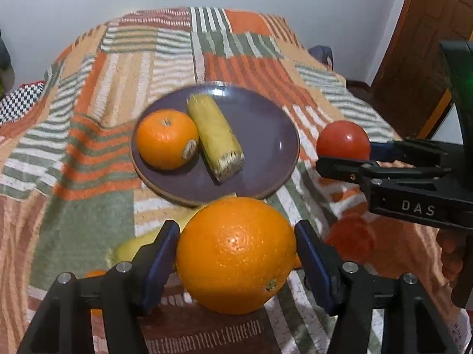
Prompt: Let me know the depth of the striped patchwork cloth. I need it in centimetres. No need to be exact. Don't use digits.
Response: Twenty-four centimetres

Prompt: Any idea how wide the yellow corn cob is? I need it in centimetres. No need to be exact. Don't use digits.
Response: Three centimetres

Prompt: Which is nearest the camera out of the yellow corn cob and the purple plate?
Response: The yellow corn cob

